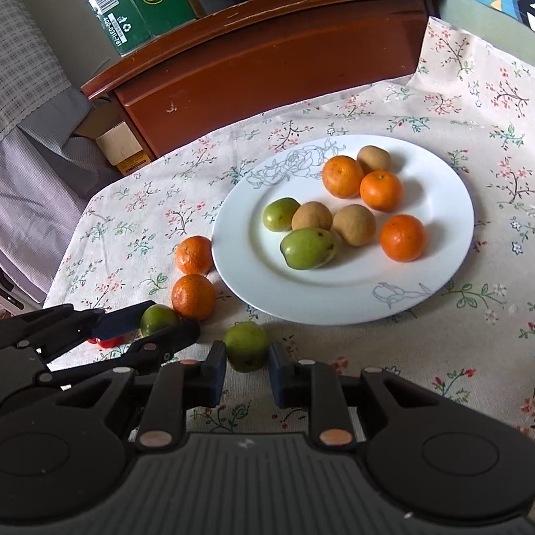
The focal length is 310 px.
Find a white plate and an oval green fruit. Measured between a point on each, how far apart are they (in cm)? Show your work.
White plate: pixel (360, 287), depth ≈ 17.5 cm
Oval green fruit: pixel (277, 214), depth ≈ 22.3 cm
Gap in the image plane ≈ 6.9 cm
Depth gap = 22.3 - 17.5 = 4.8 cm
Straight-line distance = √(gap in the image plane² + depth gap²) = √(6.9² + 4.8²) = 8.4 cm
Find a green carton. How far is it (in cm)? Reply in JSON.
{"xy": [157, 21], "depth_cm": 25.2}
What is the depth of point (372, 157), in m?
0.217
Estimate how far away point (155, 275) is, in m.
0.271
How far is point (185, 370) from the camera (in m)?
0.096
